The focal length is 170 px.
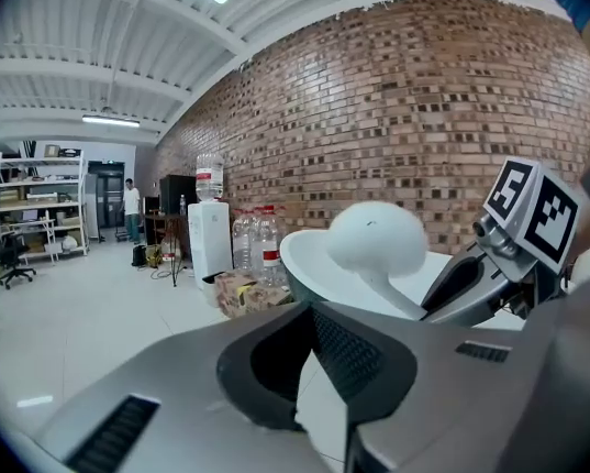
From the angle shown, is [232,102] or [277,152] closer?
[277,152]

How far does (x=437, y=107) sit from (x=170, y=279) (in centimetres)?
282.3

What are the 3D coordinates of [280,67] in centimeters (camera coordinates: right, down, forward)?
(-15.2, -147.4, 103.0)

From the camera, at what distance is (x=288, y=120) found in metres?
1.10

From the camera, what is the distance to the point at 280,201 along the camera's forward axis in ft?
4.18

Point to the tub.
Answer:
(303,260)

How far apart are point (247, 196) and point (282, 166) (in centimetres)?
46.9

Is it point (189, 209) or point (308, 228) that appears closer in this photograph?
point (308, 228)

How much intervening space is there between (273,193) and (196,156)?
5.183 feet

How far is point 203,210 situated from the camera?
132.9 cm

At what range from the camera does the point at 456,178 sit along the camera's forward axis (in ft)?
2.01

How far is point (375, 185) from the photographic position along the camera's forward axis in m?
0.87

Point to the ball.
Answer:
(378, 239)

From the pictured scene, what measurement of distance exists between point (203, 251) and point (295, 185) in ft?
3.20

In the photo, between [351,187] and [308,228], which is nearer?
[351,187]

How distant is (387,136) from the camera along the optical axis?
0.77 meters

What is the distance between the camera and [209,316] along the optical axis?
117.2cm

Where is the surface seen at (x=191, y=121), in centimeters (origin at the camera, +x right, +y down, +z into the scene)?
(-164.7, -173.1, 199.9)

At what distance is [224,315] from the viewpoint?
1197 mm
